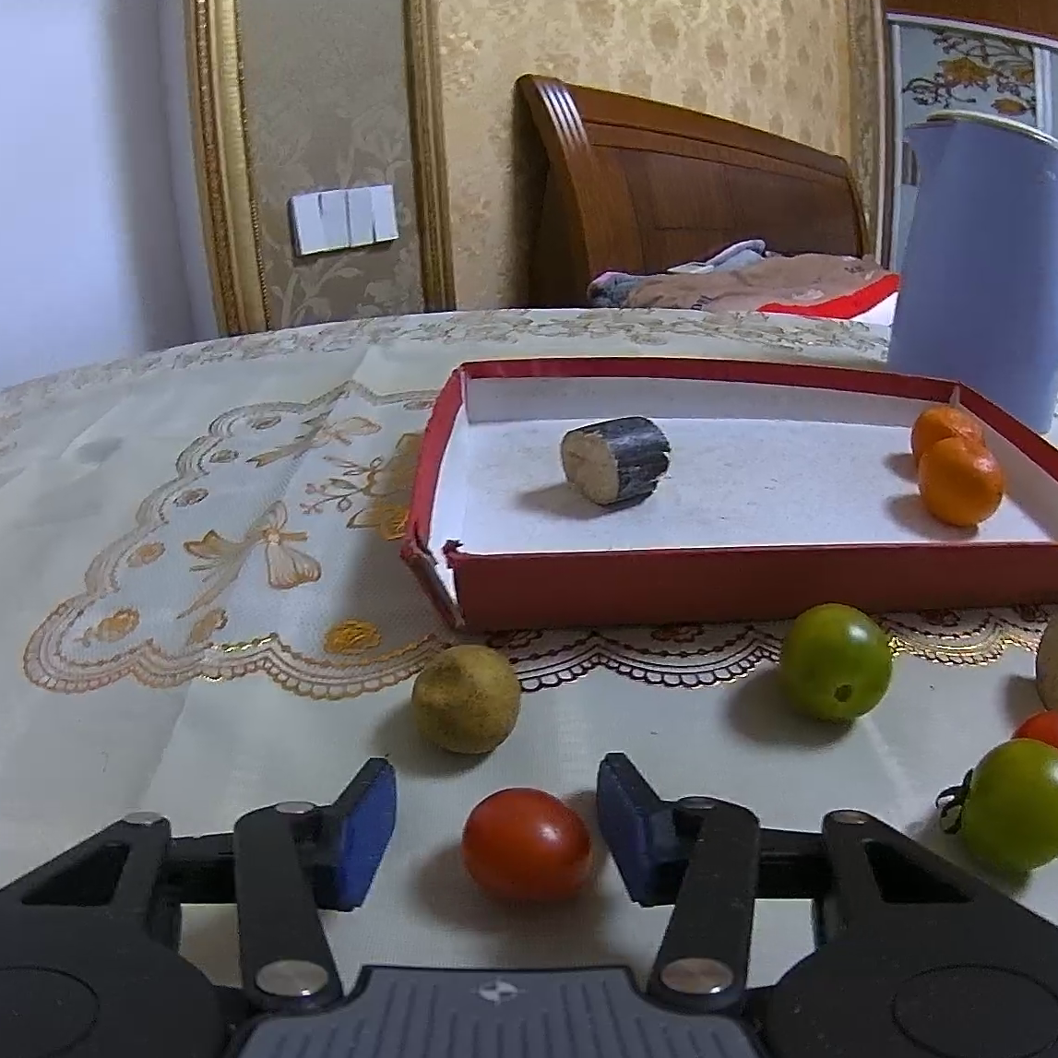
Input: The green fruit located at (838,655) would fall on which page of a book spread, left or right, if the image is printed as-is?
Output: right
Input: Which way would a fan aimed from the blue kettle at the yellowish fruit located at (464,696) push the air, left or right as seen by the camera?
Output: left
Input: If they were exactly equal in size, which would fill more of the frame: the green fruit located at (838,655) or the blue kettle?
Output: the green fruit
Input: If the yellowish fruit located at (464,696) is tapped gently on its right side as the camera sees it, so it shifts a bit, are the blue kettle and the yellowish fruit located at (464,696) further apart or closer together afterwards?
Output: further apart
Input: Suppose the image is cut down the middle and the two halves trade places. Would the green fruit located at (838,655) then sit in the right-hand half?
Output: no
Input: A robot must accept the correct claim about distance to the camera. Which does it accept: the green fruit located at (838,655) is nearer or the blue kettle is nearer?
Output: the green fruit is nearer
